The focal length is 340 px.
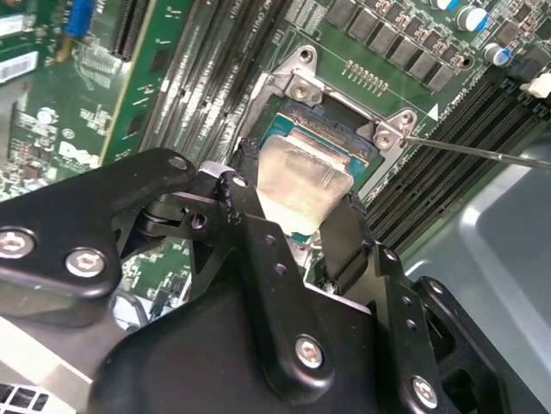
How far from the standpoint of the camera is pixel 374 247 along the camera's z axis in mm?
122

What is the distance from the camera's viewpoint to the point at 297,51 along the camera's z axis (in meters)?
0.142

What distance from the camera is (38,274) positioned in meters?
0.054

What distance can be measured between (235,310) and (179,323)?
0.013 metres

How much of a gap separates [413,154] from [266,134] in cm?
8.0

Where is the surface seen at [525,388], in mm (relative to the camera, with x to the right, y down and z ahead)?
(64, 47, 86)

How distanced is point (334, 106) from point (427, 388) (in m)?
0.119

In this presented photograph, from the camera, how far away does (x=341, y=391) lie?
0.216 feet

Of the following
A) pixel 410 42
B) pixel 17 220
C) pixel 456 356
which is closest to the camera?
pixel 17 220

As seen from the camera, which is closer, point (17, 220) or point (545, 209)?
point (17, 220)

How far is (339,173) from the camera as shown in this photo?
14.2 cm

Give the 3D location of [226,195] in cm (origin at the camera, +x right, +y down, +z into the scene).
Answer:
(-1.4, -0.3, 10.5)

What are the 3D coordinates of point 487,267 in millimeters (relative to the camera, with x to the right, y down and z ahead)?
(104, 30, 165)

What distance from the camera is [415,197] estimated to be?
0.600 feet

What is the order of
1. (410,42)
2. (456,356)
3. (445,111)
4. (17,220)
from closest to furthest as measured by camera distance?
(17,220) < (456,356) < (410,42) < (445,111)

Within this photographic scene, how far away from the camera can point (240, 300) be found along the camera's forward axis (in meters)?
0.074

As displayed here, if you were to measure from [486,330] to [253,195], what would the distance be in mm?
125

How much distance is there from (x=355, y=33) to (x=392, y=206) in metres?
0.093

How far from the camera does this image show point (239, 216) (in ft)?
0.305

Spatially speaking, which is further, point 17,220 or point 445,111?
point 445,111

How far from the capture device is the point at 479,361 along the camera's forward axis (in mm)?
90

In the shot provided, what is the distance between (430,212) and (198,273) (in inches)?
5.54
